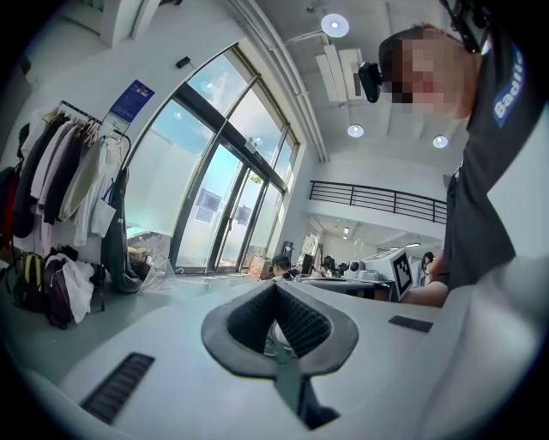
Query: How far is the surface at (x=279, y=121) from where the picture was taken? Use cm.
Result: 323.8 centimeters.
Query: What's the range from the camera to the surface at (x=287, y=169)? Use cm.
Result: 401.0 centimeters.
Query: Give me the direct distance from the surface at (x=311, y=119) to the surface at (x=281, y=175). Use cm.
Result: 201.6 centimeters.
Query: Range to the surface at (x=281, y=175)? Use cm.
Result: 379.5 centimeters.
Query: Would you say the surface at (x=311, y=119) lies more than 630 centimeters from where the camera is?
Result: No.
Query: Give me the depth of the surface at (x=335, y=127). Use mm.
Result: 4109 millimeters.
